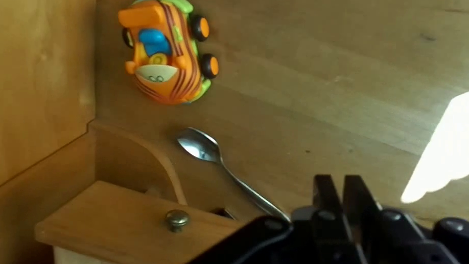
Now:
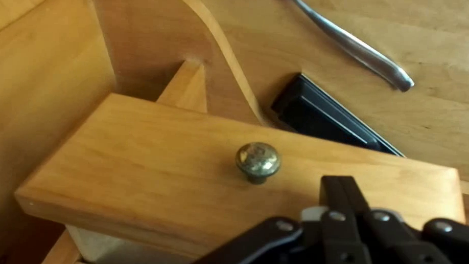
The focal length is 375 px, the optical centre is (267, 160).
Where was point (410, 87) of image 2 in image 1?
hidden
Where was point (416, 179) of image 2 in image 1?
out of view
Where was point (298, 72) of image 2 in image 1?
[222, 208]
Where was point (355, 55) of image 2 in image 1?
[258, 203]
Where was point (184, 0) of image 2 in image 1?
[155, 155]
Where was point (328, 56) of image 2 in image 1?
[242, 201]
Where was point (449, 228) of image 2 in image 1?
on the gripper
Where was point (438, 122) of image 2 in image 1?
hidden
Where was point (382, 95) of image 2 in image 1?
hidden
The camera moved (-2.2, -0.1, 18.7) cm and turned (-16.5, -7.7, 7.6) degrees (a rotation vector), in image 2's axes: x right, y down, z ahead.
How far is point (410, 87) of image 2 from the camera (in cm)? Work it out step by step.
In image 1: hidden, so can't triangulate
Depth: about 34.3 cm
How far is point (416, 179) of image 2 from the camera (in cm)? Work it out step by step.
In image 1: out of view, so can't triangulate
Depth: about 18.8 cm
